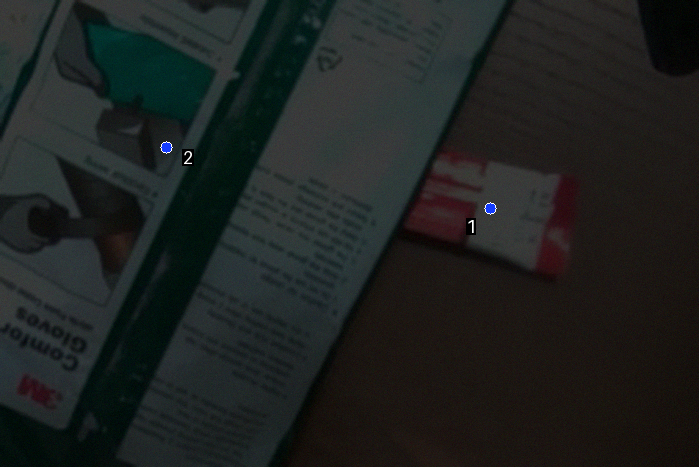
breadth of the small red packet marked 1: 1.3 inches
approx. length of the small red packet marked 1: 2.1 inches
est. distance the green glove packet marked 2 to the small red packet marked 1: 4.3 inches
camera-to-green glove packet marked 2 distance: 11.5 inches
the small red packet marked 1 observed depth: 12.0 inches
